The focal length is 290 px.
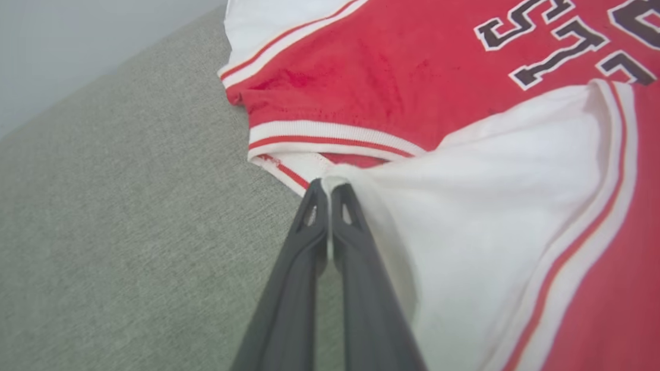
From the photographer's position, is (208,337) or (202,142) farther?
(202,142)

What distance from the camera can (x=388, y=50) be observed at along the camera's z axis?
173 mm

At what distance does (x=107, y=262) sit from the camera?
159mm

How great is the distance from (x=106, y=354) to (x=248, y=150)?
0.117 meters

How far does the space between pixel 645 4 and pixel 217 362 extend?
12.26 inches

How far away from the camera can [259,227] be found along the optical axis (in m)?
0.147

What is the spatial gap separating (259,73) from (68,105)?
0.197 m

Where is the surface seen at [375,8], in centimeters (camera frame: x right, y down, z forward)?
(3.1, -12.3, 19.1)

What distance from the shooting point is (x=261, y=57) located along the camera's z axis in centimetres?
17.6

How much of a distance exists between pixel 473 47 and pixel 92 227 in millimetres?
247

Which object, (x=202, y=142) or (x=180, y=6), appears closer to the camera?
(x=202, y=142)

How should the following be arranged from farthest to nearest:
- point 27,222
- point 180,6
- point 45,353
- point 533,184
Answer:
point 180,6
point 27,222
point 45,353
point 533,184

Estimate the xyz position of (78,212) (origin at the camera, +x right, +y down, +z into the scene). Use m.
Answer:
(-0.152, 0.017, 0.179)

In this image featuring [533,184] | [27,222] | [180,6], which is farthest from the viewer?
[180,6]

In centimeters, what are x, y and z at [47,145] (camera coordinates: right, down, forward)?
(-21.8, -3.1, 22.4)

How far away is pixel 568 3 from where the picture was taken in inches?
6.48

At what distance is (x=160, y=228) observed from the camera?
0.160m

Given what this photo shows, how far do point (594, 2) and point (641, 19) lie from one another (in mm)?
29

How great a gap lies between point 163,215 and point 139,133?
0.240 feet

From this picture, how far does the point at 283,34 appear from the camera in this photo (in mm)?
177

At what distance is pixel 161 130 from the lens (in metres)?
0.193

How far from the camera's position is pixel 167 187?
170 mm

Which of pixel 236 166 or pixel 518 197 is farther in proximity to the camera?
pixel 236 166
